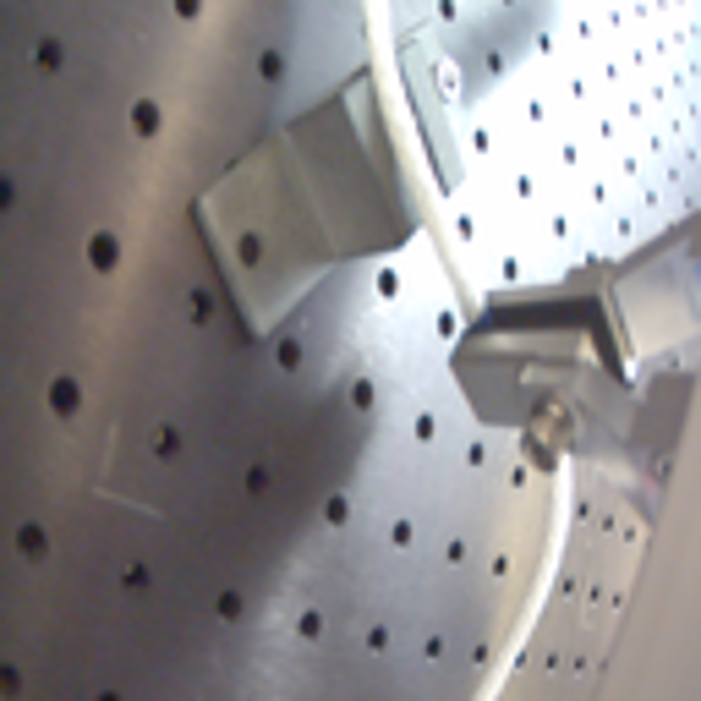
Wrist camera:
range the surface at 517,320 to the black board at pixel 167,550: 9.0 centimeters
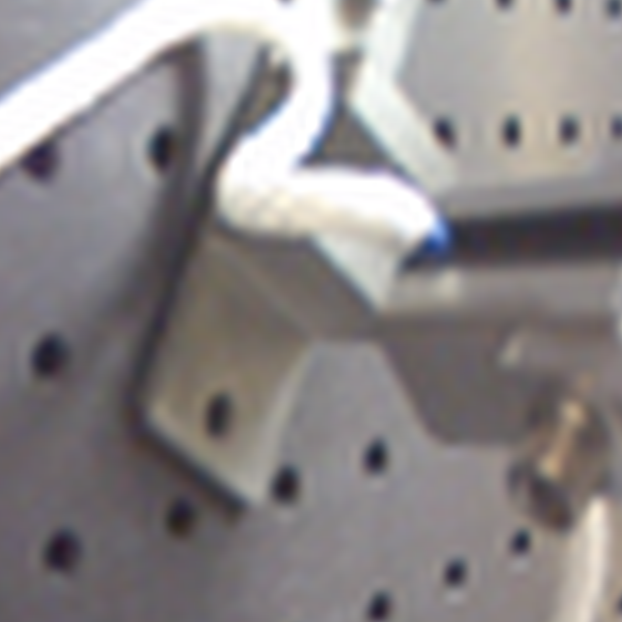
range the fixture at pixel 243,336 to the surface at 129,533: 3.3 centimeters
